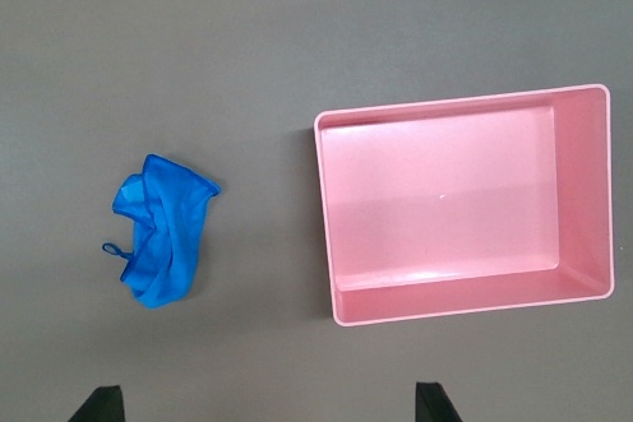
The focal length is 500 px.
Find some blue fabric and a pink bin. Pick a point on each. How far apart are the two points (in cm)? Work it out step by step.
Blue fabric: at (165, 198), depth ≈ 60.9 cm
Pink bin: at (466, 204), depth ≈ 63.7 cm
Difference across the image ≈ 38.1 cm
Depth difference = 63.7 − 60.9 = 2.8 cm
Total distance = √(difference across the image² + depth difference²) = √(38.1² + 2.8²) = 38.2 cm
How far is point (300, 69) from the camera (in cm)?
61.7
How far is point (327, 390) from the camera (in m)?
0.675
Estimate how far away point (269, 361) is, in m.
0.670
